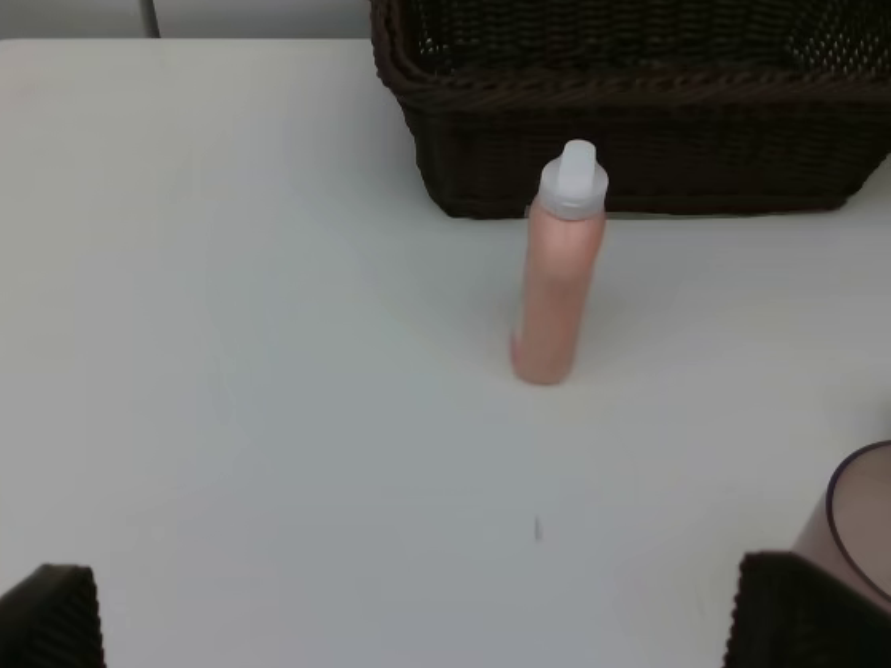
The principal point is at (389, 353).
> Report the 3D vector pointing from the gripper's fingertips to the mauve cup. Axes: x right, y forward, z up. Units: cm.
15.4, 19.9, -1.6
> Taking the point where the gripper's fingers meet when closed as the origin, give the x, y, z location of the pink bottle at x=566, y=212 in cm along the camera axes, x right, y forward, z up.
6.8, 26.9, 8.7
